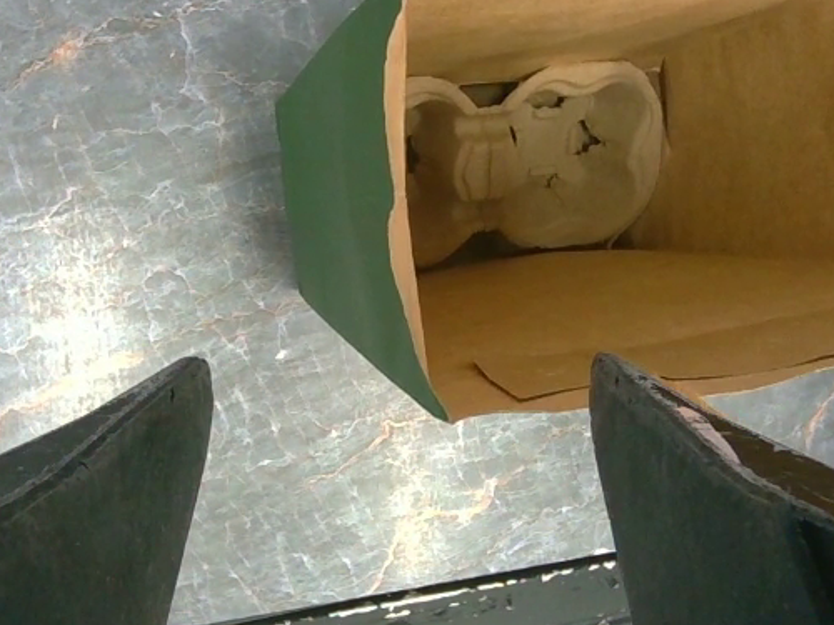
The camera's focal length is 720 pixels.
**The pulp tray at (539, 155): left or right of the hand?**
Right

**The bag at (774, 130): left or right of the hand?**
Right

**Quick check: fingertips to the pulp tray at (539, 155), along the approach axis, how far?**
0.247 m

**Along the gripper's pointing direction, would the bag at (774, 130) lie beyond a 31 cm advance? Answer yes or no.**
No

